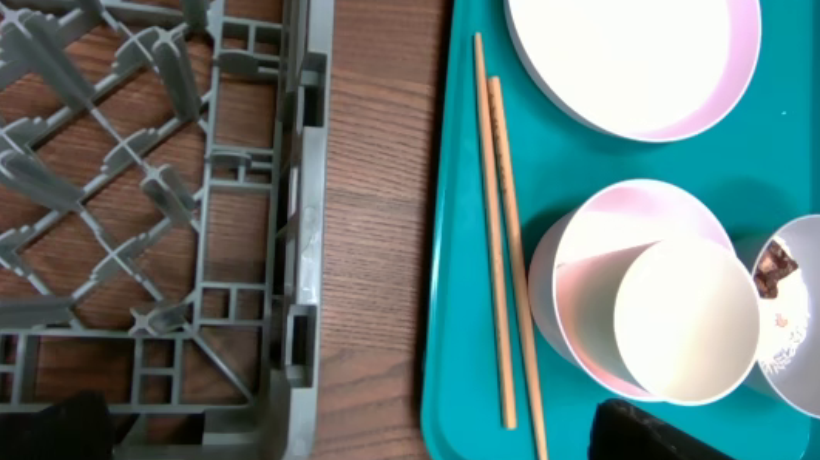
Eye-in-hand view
Operator: Does the distance from the fingertips to the small white cup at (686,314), in a straight line, come to more than 0.1 m? (yes/no)
Robot: Yes.
Operator: In the image, should the small white cup move up or down to reach the teal tray at (759,167)?
Robot: Up.
Operator: Looking at this image, would you say the gripper sits to the right of the teal tray at (759,167)? (yes/no)
Robot: No.
Operator: To get to the small white cup, which way along the depth axis does the teal tray at (759,167) move, closer to the camera or farther from it?
Robot: Closer.
